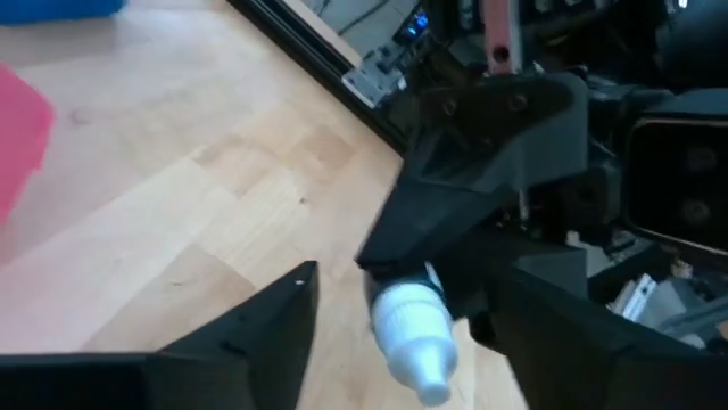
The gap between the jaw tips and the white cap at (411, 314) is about 3.2 cm.
